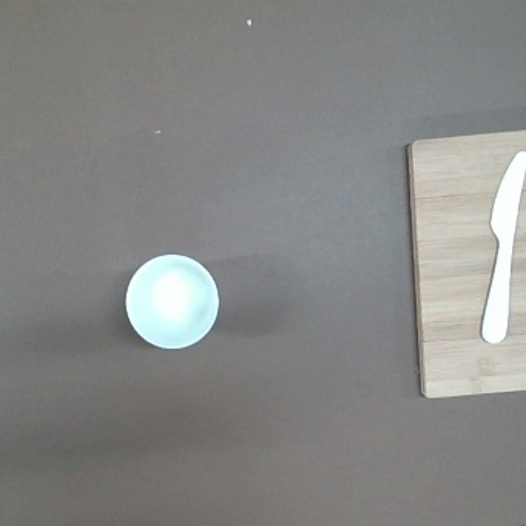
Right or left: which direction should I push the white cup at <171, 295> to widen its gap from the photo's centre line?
Left
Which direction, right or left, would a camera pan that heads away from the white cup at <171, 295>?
Right
